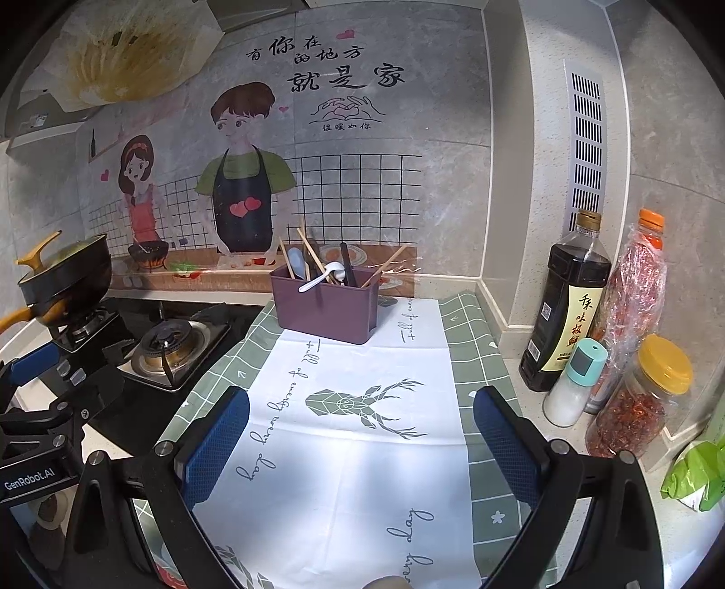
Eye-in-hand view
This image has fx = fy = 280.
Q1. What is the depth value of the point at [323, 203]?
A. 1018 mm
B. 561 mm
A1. B

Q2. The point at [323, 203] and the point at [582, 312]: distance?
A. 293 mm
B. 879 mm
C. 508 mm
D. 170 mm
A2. C

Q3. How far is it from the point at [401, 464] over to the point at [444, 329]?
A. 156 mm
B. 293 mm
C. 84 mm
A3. B

